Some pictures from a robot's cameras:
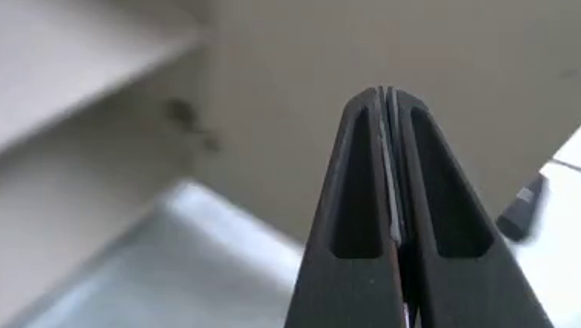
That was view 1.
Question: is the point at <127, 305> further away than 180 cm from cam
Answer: no

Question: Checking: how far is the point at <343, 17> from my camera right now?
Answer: around 48.5 cm

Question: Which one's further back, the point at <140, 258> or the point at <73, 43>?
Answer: the point at <140, 258>

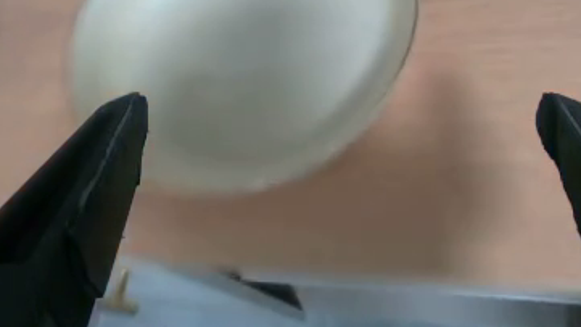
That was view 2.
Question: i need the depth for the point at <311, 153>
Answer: around 21.6 cm

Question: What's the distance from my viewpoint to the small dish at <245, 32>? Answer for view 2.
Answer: around 25.8 cm

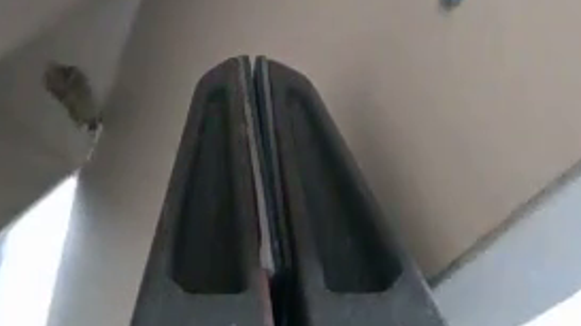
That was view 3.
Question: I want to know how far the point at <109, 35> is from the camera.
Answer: around 52.6 cm

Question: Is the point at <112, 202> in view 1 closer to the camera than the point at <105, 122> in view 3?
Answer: no

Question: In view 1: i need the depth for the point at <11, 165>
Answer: around 71.3 cm

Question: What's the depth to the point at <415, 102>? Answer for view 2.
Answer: around 22.4 cm

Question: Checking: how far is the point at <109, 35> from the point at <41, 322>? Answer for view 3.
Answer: around 33.7 cm

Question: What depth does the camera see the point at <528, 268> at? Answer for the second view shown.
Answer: around 18.4 cm

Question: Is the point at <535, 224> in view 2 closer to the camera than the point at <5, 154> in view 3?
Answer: yes

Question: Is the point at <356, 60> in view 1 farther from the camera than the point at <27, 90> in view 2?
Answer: yes

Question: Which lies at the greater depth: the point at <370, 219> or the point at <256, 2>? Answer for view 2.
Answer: the point at <256, 2>

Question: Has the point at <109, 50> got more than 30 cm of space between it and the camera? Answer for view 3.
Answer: yes

